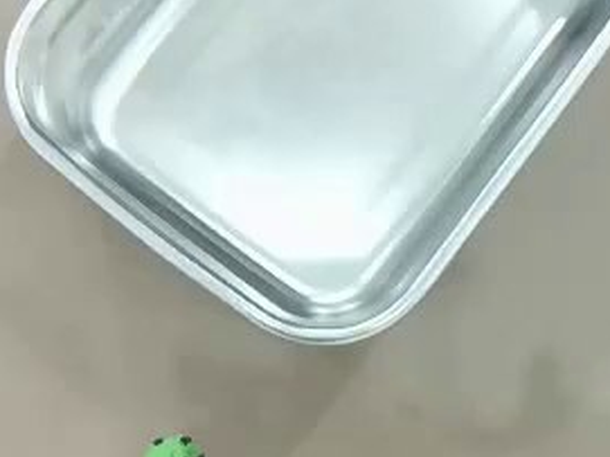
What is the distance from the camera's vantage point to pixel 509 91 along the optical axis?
0.257 meters

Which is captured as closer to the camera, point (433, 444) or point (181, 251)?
point (181, 251)

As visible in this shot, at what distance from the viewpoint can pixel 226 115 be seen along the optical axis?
0.847ft

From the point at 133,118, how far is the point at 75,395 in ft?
0.289

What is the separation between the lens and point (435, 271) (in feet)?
0.673

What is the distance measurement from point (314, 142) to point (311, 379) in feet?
0.240

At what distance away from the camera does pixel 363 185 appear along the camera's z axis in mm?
254

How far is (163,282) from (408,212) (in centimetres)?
7.9

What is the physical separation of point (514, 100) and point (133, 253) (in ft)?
0.426

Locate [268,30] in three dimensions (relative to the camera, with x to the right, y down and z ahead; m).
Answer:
(-0.013, -0.064, 0.262)

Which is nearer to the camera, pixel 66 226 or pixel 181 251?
pixel 181 251

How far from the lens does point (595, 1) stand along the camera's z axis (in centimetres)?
25.9

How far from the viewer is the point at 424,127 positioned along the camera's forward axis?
10.09 inches

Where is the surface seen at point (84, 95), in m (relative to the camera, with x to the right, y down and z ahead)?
(-0.072, -0.042, 0.256)

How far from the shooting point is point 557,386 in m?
0.244

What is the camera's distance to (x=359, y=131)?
257 millimetres

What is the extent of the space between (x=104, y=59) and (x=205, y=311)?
0.087 metres

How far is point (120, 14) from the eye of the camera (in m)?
0.257

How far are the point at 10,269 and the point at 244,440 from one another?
3.63 inches

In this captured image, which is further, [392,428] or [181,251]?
[392,428]

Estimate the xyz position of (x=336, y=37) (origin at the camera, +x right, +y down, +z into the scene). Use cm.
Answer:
(0.9, -6.2, 26.1)
